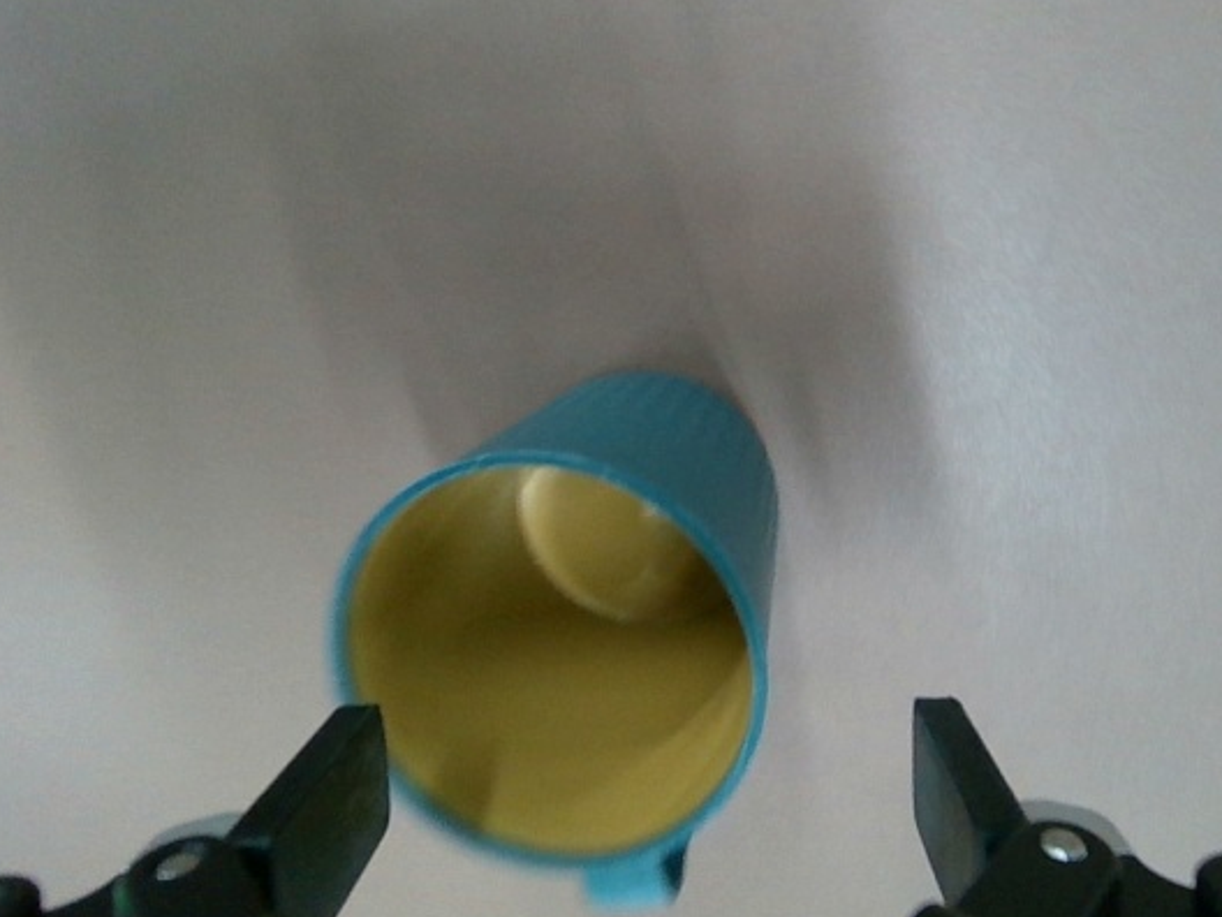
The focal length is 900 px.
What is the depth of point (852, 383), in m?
0.234
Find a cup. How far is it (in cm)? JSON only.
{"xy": [551, 607], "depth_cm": 24.0}
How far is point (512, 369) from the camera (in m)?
0.246
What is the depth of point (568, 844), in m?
0.166
